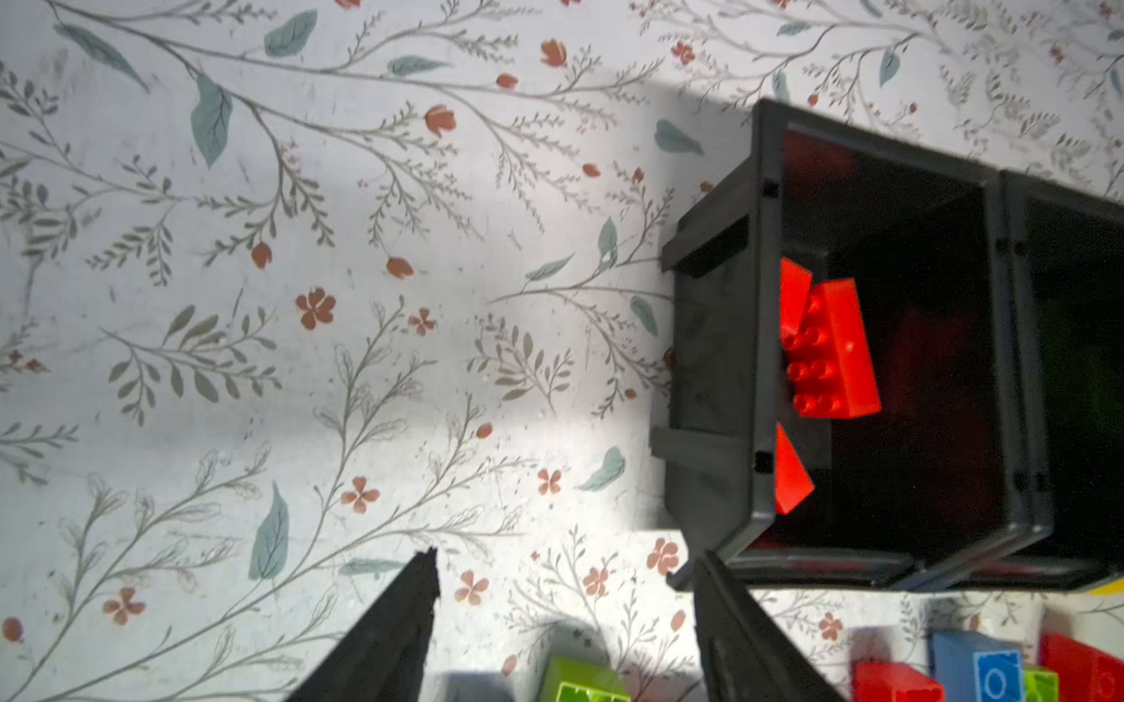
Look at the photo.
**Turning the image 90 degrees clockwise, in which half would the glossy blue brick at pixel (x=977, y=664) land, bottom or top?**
bottom

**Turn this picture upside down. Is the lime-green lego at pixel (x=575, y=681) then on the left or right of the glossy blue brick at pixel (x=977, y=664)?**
right

